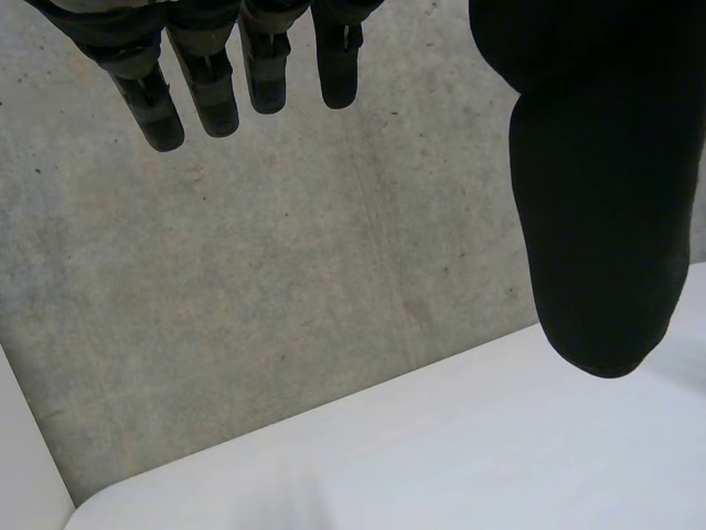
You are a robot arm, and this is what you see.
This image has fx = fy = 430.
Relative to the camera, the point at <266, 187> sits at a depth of 659mm.
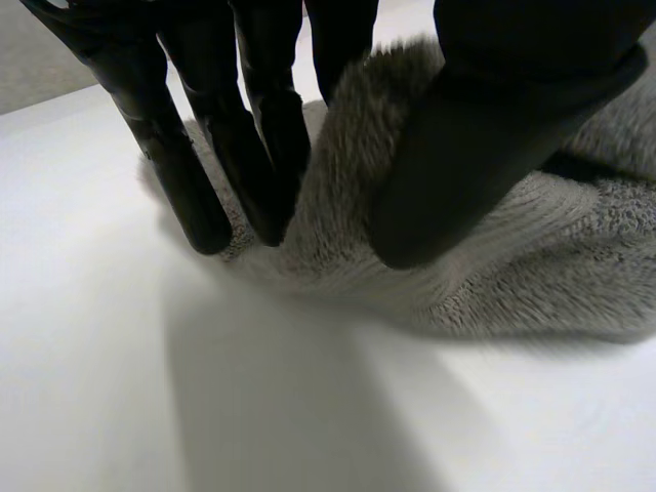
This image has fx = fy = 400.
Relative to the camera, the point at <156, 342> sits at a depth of 225mm.
